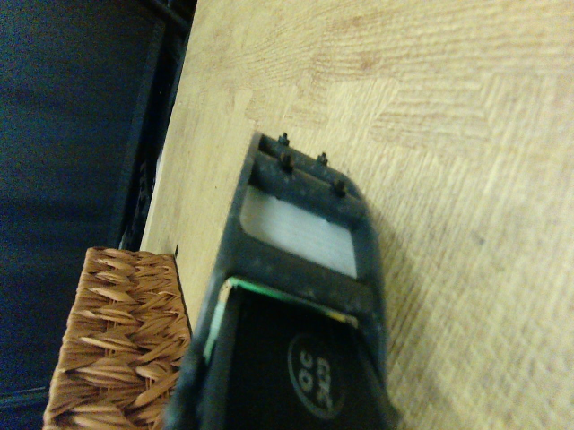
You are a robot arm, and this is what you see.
- Guess how far the spot at (549, 223) is from the lens. Answer in millimetres.
- 48 mm.
- Estimate the real-world distance between the spot at (526, 138) and the spot at (513, 255). Answer in millimetres.
- 25 mm.
- distance the spot at (534, 257) and the spot at (552, 263)
Answer in millimetres.
- 3 mm.
- What's the depth of the spot at (526, 138) in this frame in millimetres?
- 54 mm.
